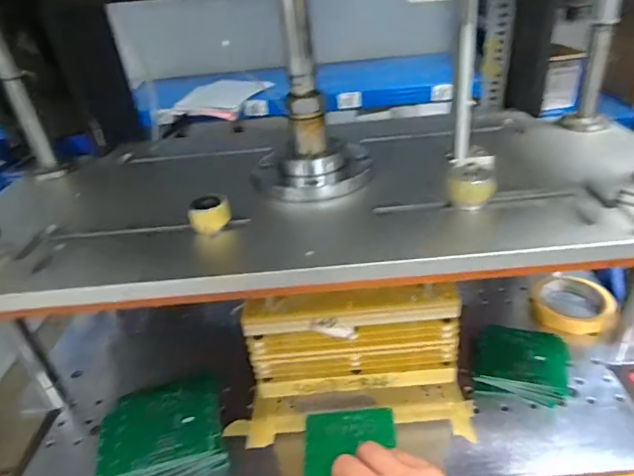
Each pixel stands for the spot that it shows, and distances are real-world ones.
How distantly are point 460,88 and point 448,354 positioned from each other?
267 mm

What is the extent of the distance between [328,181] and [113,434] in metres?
0.315

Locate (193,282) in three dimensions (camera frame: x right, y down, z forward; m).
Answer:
(-0.097, 0.036, 0.369)

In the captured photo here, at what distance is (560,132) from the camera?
563 mm

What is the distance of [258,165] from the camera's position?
51.3 centimetres

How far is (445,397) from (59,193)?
0.505m

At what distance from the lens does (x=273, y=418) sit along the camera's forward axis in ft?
1.579

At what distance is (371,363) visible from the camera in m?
0.446

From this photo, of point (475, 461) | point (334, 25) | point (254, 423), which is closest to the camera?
point (475, 461)

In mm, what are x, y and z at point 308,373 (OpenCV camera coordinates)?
(-7, 132, 449)

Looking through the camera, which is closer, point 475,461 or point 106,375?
point 475,461

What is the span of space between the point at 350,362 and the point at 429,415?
4.03 inches

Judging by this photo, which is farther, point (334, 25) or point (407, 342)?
point (334, 25)

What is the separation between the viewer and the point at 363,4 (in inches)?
63.31

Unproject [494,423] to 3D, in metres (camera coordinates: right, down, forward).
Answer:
(0.178, 0.184, 0.445)

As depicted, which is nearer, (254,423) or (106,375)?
(254,423)

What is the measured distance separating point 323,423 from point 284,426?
0.078m

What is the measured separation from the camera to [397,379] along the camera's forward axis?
1.491ft

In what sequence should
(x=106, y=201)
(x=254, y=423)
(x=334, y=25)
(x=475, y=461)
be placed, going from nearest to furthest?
(x=475, y=461) < (x=254, y=423) < (x=106, y=201) < (x=334, y=25)

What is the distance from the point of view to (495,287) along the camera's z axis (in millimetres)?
613

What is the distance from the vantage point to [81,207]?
1.854 feet

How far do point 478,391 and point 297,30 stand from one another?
1.358 feet

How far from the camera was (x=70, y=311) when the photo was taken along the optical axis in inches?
14.74
